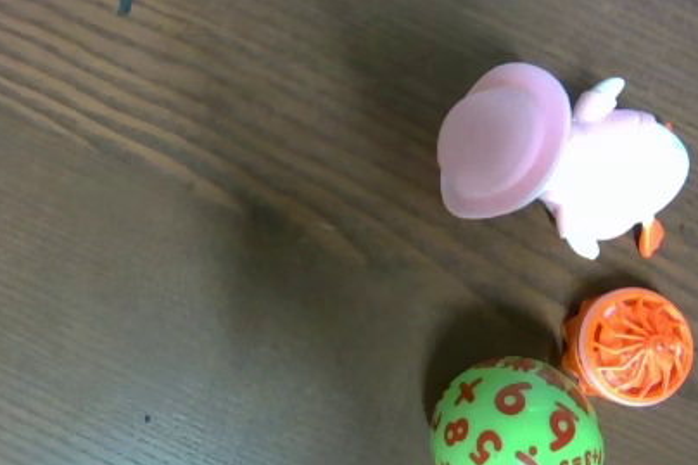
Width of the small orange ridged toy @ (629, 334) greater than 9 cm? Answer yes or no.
no
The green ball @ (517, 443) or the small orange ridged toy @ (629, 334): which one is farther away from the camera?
small orange ridged toy
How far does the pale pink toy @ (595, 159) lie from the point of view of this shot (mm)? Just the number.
236
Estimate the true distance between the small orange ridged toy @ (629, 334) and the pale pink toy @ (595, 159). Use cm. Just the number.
7.7
